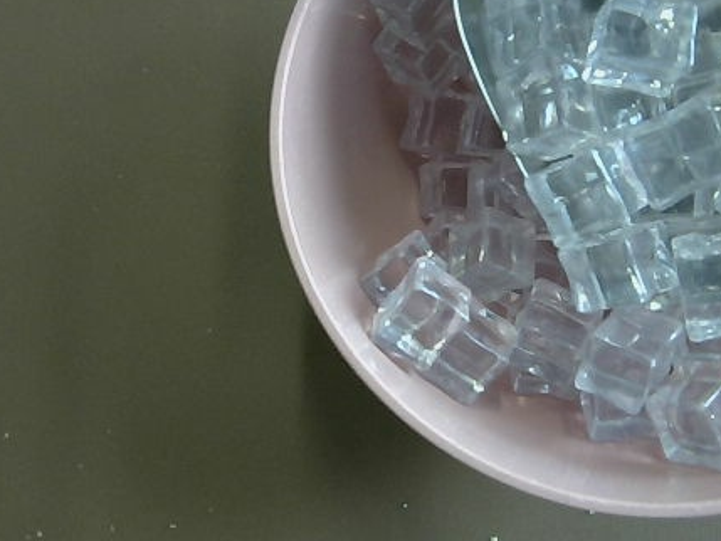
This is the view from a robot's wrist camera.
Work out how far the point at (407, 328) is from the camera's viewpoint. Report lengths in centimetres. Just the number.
22.8
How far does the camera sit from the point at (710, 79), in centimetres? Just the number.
20.9
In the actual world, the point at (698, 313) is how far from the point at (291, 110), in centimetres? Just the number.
12.4
